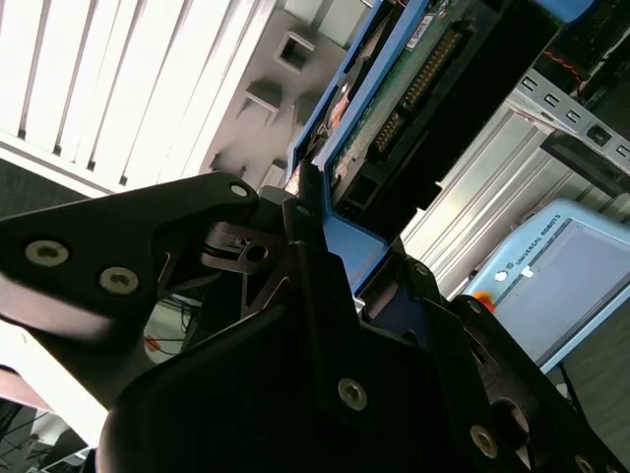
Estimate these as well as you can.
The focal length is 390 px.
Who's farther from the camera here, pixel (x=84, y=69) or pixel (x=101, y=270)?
pixel (x=84, y=69)
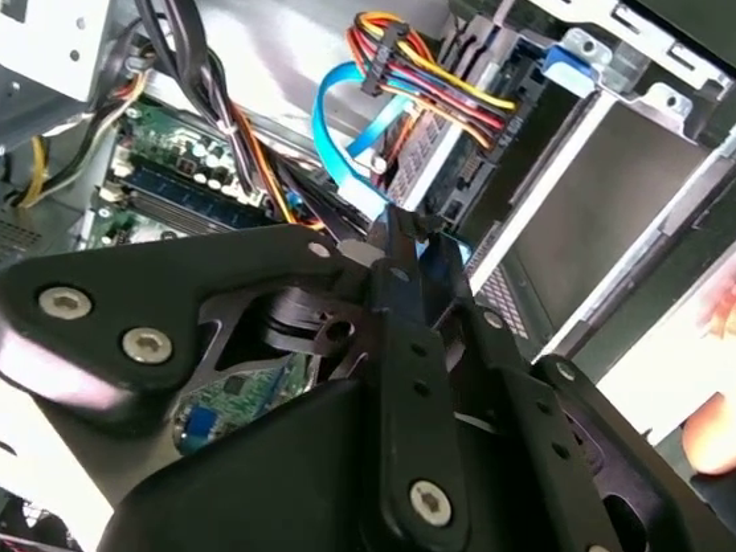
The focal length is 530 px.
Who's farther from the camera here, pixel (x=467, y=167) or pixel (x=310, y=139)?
pixel (x=310, y=139)
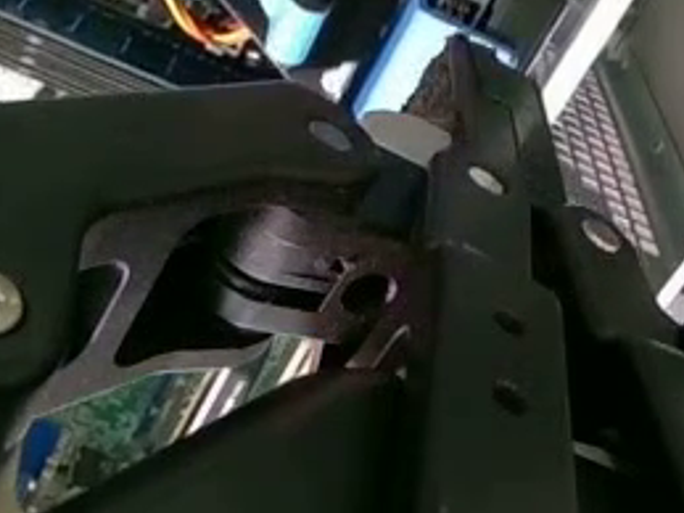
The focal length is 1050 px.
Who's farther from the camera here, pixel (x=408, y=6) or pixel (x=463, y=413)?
pixel (x=408, y=6)
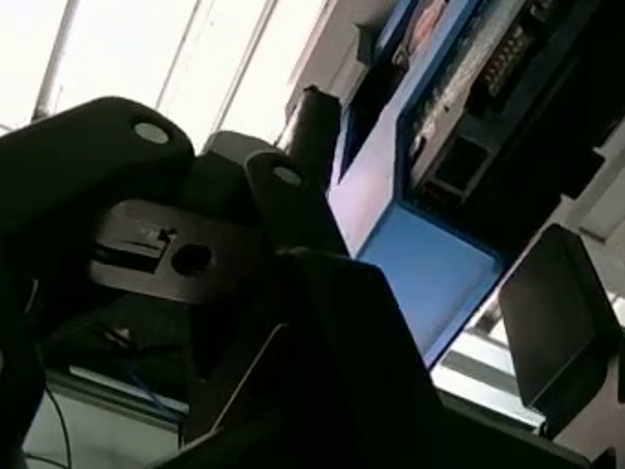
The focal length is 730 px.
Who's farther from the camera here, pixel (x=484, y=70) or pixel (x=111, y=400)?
pixel (x=111, y=400)
